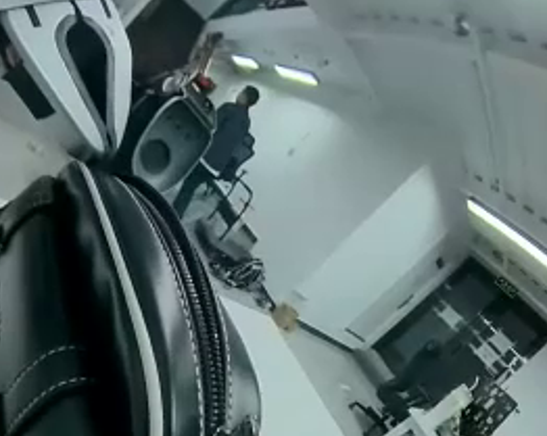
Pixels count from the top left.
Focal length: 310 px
<question>Checking: how far is the point at (x=163, y=122) from my camera right now? Answer in m. No need to be exact.</question>
<answer>1.1 m</answer>
<question>What's the front-to-back distance from the point at (x=159, y=119) to the point at (x=506, y=76), relative to the camera? Answer in m. No need to be exact.</question>
<answer>1.0 m</answer>
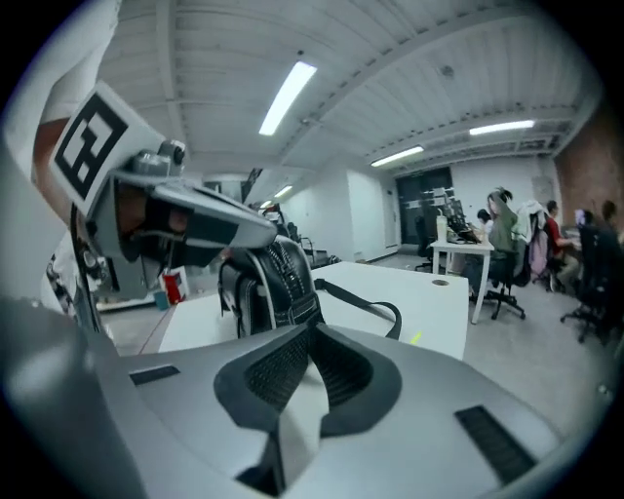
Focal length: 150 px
<question>Checking: how far is the point at (x=261, y=137) from my camera right now? Answer in m. No need to be exact.</question>
<answer>2.2 m</answer>
<question>What's the front-to-back distance from the point at (x=192, y=285) to the point at (x=373, y=245), relative to the camera? Answer in m. No need to be exact.</question>
<answer>1.1 m</answer>
